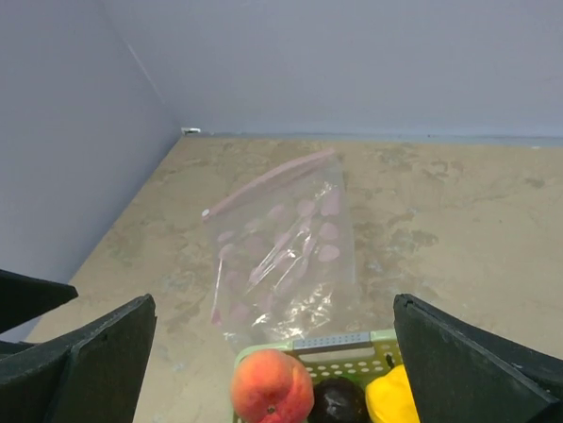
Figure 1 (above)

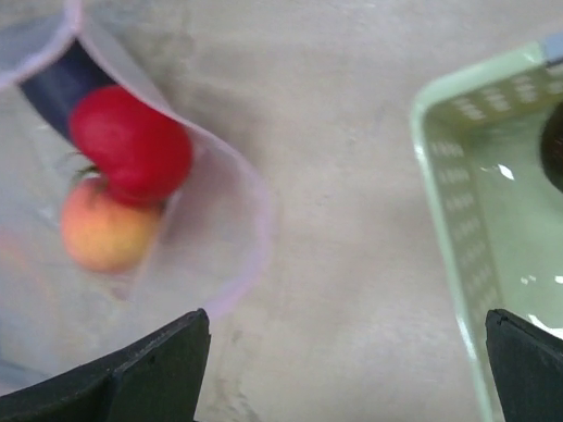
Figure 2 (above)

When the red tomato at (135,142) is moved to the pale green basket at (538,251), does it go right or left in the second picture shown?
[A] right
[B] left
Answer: A
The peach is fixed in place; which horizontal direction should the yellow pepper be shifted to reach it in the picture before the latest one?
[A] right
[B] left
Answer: B
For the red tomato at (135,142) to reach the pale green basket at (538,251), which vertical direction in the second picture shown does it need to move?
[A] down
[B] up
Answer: A
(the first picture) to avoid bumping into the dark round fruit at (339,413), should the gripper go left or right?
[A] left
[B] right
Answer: A
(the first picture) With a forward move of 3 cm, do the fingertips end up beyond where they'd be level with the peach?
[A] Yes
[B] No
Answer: B
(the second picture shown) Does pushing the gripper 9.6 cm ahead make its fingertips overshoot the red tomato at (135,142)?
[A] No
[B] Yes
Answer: A
